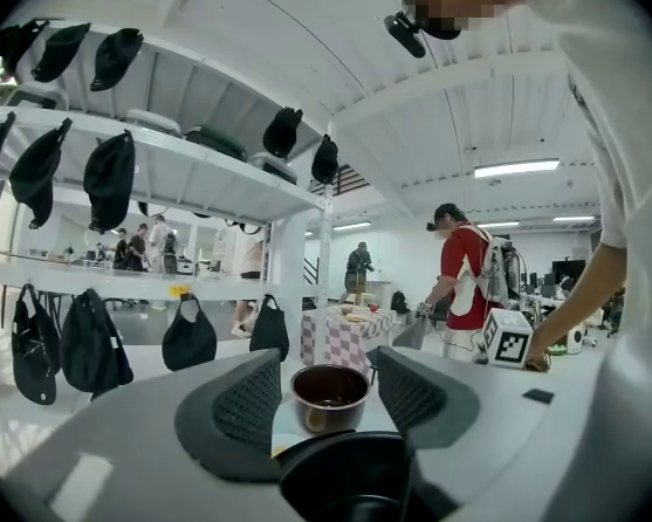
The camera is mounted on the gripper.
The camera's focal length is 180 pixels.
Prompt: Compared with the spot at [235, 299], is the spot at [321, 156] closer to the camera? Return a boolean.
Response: false

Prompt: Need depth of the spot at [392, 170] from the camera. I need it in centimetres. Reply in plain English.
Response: Roughly 276.7 cm from the viewpoint.

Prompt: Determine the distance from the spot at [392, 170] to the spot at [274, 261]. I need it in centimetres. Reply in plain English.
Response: Around 268.5 cm.

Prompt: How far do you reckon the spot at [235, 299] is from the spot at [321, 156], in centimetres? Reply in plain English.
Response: Just about 74.4 cm.

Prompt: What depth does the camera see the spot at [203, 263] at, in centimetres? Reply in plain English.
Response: Maybe 460.1 cm.

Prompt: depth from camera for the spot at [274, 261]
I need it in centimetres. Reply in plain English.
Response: The camera is 123.4 cm from the spot at [274, 261].

